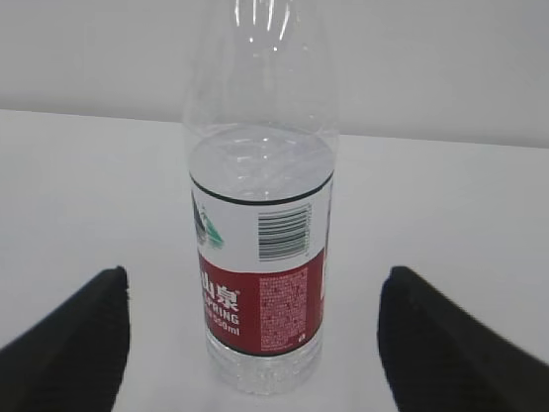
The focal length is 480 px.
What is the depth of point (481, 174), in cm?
42.5
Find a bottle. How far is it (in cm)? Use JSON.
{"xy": [265, 334], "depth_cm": 22.4}
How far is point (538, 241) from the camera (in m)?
0.349
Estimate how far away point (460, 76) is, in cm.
46.2
